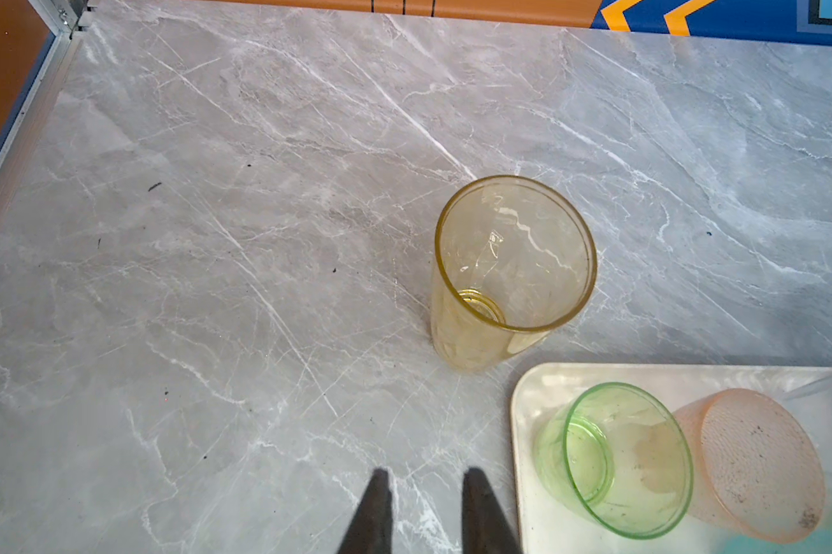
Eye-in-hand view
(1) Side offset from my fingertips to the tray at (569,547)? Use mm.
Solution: I'd say 94 mm to the right.
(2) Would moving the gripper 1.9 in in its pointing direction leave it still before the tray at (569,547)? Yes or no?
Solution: Yes.
